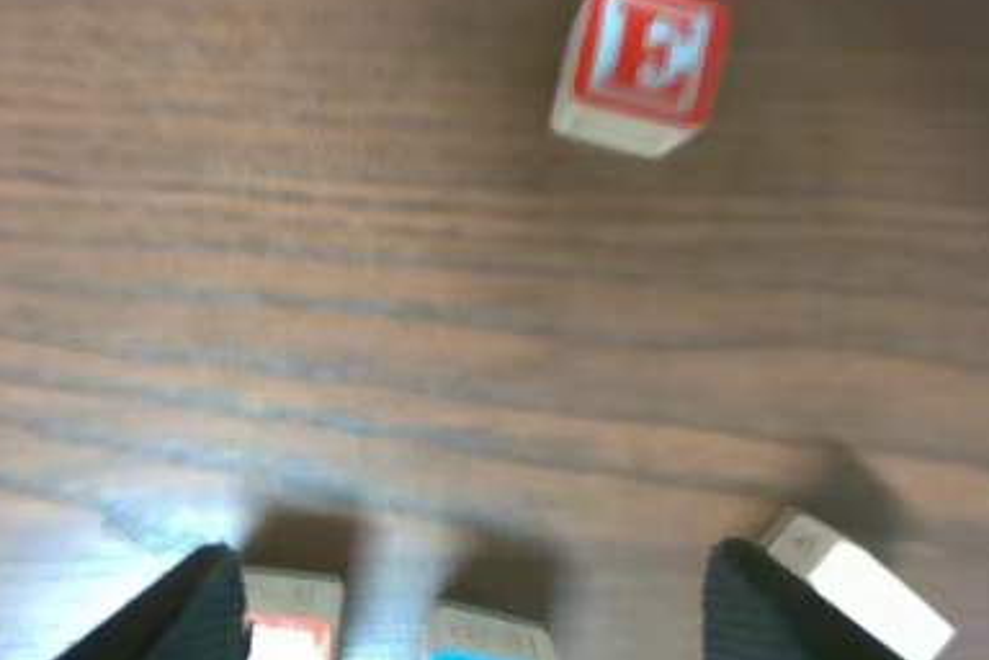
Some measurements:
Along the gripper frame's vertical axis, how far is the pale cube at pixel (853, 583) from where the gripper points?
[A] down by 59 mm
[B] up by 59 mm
A
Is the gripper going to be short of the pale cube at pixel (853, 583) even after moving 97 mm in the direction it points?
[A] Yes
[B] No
B
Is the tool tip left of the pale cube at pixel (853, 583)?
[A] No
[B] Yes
B
